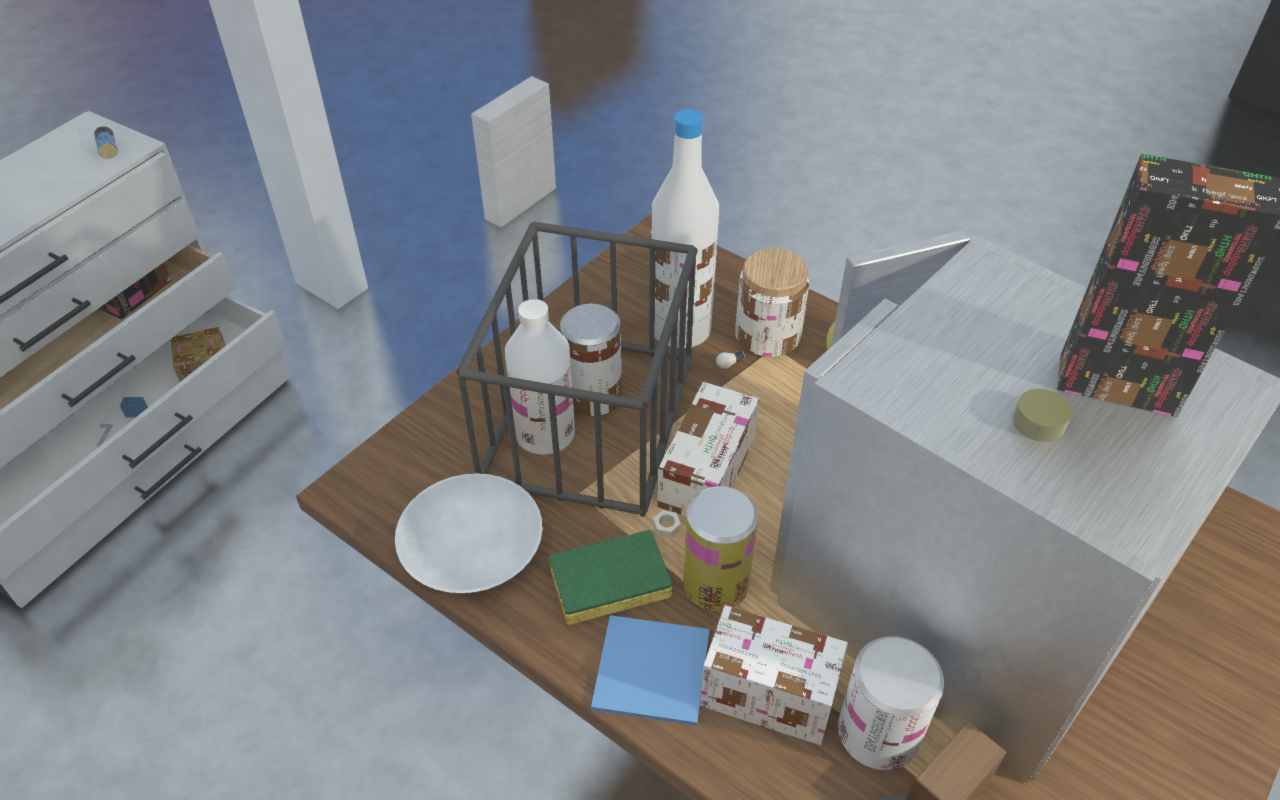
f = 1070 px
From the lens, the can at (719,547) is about 1.0 m away.
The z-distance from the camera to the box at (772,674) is 0.9 m.
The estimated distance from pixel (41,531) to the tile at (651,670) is 1.4 m.
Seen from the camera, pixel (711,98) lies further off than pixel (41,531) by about 1.2 m.
